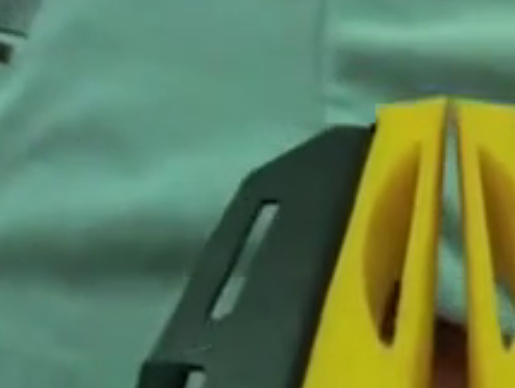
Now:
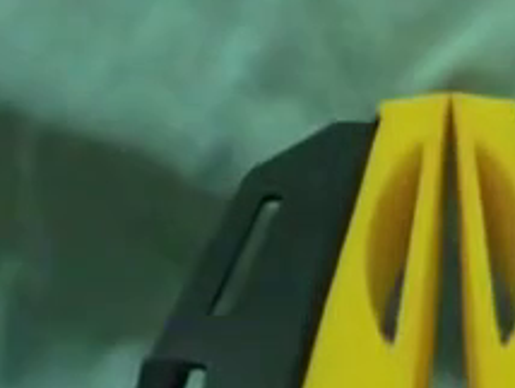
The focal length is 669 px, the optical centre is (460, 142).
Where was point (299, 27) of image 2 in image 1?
out of view
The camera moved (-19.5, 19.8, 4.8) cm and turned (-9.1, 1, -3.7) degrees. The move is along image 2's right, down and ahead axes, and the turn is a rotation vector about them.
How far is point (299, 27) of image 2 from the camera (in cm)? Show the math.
In image 1: out of view, so can't triangulate
Depth by eye: about 18.4 cm
